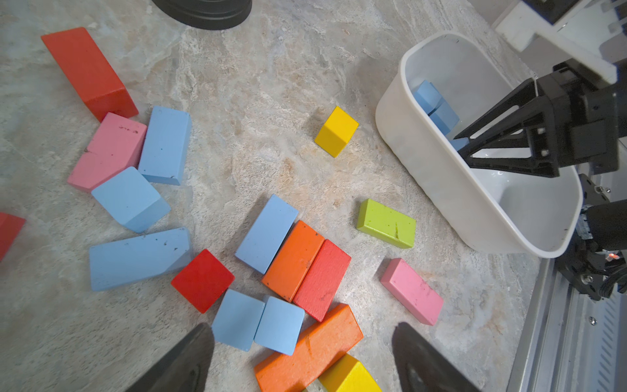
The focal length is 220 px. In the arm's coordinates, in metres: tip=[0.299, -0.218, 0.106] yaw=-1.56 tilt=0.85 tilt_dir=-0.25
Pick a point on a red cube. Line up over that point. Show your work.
Red cube: pixel (205, 278)
Spot straight below the gripper: (278, 314)
Gap right in the picture ~ -0.050 m
Gap up in the picture ~ 0.022 m
Picture right, in the arm's axes = (cos(yaw), sin(yaw)) = (cos(-1.56), sin(-1.56)) = (0.011, -1.000)
Picture up, in the arm's axes = (-sin(yaw), cos(yaw)) = (1.000, 0.011)
Move = gap right * picture right + gap up * picture up = -0.050 * (0.011, -1.000) + 0.022 * (1.000, 0.011) = (0.021, 0.050) m
Goal = tip + move = (0.299, -0.218) + (0.021, 0.050) = (0.320, -0.168) m
Length of the move = sqrt(0.021**2 + 0.050**2) = 0.054 m
Lined up already (within 0.02 m)? 0.054 >= 0.02, so no
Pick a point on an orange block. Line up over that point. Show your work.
Orange block: pixel (284, 276)
Spot straight below the gripper: (278, 314)
Gap right in the picture ~ 0.006 m
Gap up in the picture ~ 0.024 m
Picture right, in the arm's axes = (cos(yaw), sin(yaw)) = (cos(-1.56), sin(-1.56)) = (0.011, -1.000)
Picture up, in the arm's axes = (-sin(yaw), cos(yaw)) = (1.000, 0.011)
Move = gap right * picture right + gap up * picture up = 0.006 * (0.011, -1.000) + 0.024 * (1.000, 0.011) = (0.024, -0.006) m
Goal = tip + move = (0.299, -0.218) + (0.024, -0.006) = (0.323, -0.224) m
Length of the move = sqrt(0.024**2 + (-0.006)**2) = 0.025 m
Lined up already (within 0.02 m)? 0.025 >= 0.02, so no
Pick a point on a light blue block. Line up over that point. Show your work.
Light blue block: pixel (125, 262)
Spot straight below the gripper: (278, 314)
Gap right in the picture ~ -0.103 m
Gap up in the picture ~ 0.031 m
Picture right, in the arm's axes = (cos(yaw), sin(yaw)) = (cos(-1.56), sin(-1.56)) = (0.011, -1.000)
Picture up, in the arm's axes = (-sin(yaw), cos(yaw)) = (1.000, 0.011)
Move = gap right * picture right + gap up * picture up = -0.103 * (0.011, -1.000) + 0.031 * (1.000, 0.011) = (0.030, 0.103) m
Goal = tip + move = (0.299, -0.218) + (0.030, 0.103) = (0.329, -0.115) m
Length of the move = sqrt(0.030**2 + 0.103**2) = 0.107 m
Lined up already (within 0.02 m)? 0.107 >= 0.02, so no
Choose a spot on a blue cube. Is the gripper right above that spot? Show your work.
Blue cube: pixel (164, 153)
Spot straight below the gripper: (278, 314)
Gap right in the picture ~ -0.094 m
Gap up in the picture ~ 0.110 m
Picture right, in the arm's axes = (cos(yaw), sin(yaw)) = (cos(-1.56), sin(-1.56)) = (0.011, -1.000)
Picture up, in the arm's axes = (-sin(yaw), cos(yaw)) = (1.000, 0.011)
Move = gap right * picture right + gap up * picture up = -0.094 * (0.011, -1.000) + 0.110 * (1.000, 0.011) = (0.109, 0.095) m
Goal = tip + move = (0.299, -0.218) + (0.109, 0.095) = (0.408, -0.123) m
Length of the move = sqrt(0.109**2 + 0.095**2) = 0.145 m
Lined up (within 0.02 m)? 0.145 >= 0.02, so no
